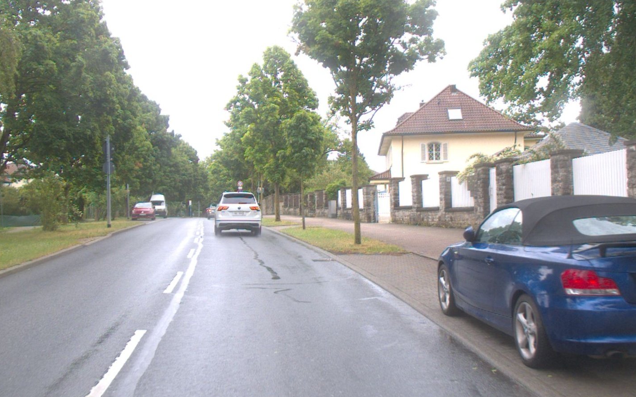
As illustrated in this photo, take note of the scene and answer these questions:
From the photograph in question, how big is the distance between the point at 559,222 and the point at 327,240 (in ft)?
53.0

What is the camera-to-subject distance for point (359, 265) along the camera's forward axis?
15185 millimetres

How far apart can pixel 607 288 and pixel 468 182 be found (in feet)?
63.7

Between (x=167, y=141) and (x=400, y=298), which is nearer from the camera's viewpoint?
(x=400, y=298)

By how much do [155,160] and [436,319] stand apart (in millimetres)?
64093

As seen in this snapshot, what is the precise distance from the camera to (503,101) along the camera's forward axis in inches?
1008

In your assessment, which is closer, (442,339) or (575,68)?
(442,339)

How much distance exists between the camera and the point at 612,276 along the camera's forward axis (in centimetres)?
564

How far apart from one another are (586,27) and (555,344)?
19.1m

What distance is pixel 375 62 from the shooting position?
64.3 feet

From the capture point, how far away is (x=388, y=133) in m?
59.5

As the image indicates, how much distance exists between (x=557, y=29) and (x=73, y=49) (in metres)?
17.5

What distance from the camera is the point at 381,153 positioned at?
249 feet

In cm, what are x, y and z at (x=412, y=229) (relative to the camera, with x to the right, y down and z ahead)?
(331, 105, 2560)

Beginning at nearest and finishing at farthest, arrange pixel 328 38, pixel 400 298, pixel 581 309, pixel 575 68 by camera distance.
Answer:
1. pixel 581 309
2. pixel 400 298
3. pixel 328 38
4. pixel 575 68

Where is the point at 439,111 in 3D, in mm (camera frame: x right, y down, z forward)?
(10259, -6984, 61323)

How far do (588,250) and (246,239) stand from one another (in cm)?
1998

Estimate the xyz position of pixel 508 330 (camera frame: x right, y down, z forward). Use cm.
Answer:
(184, 122, 708)

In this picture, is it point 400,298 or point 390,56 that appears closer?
point 400,298

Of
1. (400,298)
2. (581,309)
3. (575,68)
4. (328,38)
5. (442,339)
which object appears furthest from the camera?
(575,68)

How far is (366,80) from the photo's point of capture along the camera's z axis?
2045 centimetres

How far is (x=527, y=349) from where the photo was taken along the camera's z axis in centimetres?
653

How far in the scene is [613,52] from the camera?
23.1 metres
